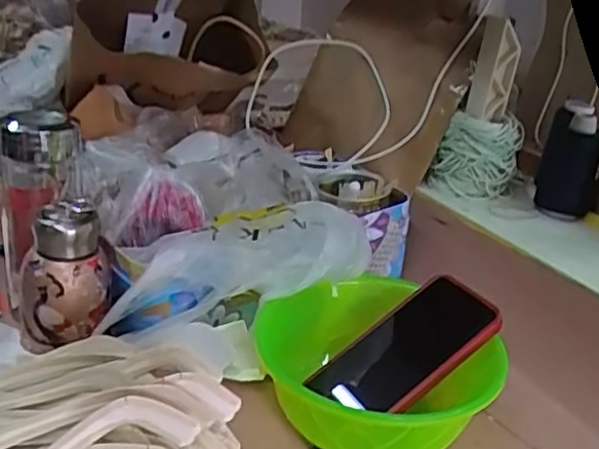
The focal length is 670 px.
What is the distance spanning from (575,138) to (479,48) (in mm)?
147

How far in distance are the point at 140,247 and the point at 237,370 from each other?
0.164m

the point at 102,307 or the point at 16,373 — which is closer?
the point at 16,373

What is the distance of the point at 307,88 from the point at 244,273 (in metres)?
0.441

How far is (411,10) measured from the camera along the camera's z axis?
82.3 cm

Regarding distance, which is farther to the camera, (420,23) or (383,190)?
(420,23)

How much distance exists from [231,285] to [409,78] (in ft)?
1.249

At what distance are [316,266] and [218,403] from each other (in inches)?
6.38

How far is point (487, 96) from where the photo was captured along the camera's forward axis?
73.7 centimetres

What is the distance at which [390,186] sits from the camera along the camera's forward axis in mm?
711

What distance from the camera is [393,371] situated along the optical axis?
634 millimetres

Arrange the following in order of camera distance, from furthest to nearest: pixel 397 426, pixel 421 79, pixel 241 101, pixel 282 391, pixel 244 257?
1. pixel 241 101
2. pixel 421 79
3. pixel 244 257
4. pixel 282 391
5. pixel 397 426

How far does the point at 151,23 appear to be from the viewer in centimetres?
83.0

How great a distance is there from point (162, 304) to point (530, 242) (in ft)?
1.213

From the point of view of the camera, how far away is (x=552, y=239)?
682mm

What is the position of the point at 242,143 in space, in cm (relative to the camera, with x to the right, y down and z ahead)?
(-6.7, -9.5, 78.1)

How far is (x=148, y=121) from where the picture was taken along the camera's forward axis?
0.809 meters

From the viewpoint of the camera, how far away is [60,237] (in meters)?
0.534

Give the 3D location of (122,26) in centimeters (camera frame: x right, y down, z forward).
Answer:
(-21.2, -23.8, 80.1)

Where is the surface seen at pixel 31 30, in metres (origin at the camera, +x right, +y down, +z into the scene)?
(-0.645, -0.467, 1.610)

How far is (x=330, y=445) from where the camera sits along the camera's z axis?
47.8cm

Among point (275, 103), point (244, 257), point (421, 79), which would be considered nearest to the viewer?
point (244, 257)

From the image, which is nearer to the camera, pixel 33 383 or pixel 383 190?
pixel 33 383
